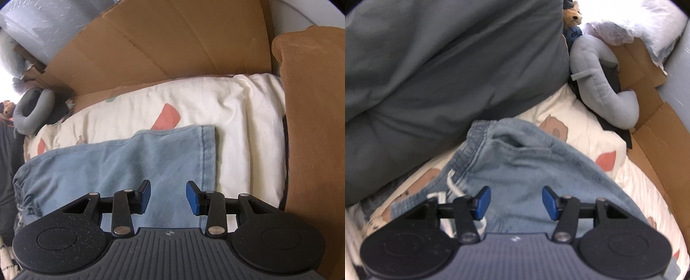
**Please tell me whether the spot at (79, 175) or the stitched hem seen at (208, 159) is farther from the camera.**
the spot at (79, 175)

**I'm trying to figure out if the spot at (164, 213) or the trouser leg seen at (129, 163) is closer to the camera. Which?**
the spot at (164, 213)

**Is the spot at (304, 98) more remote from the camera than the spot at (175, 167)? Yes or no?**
no

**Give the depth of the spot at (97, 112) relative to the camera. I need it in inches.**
16.7 inches

